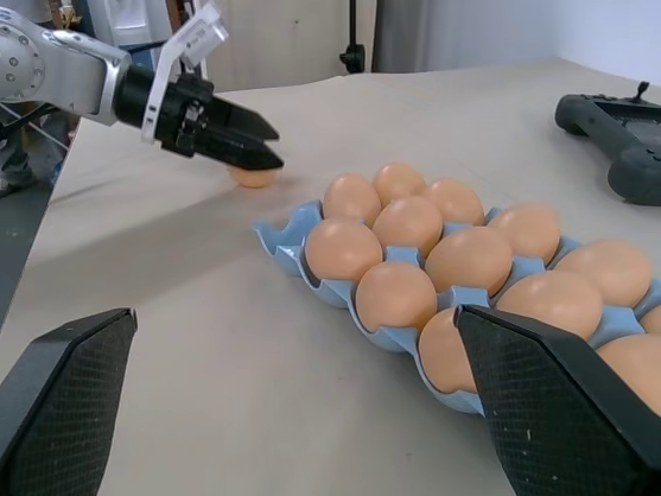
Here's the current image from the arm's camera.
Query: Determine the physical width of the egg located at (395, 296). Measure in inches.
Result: approx. 1.6 inches
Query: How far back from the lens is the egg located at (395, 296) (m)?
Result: approx. 0.239 metres
